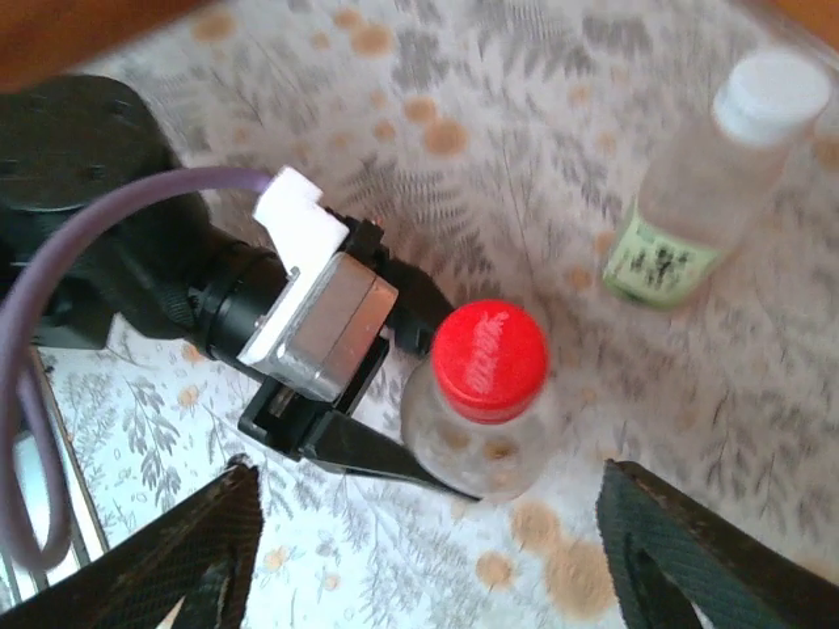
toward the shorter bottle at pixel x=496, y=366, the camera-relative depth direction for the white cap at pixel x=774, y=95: closer
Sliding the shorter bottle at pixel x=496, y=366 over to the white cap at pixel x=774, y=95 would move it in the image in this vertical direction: up.
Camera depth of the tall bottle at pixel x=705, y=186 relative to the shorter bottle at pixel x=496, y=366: farther.
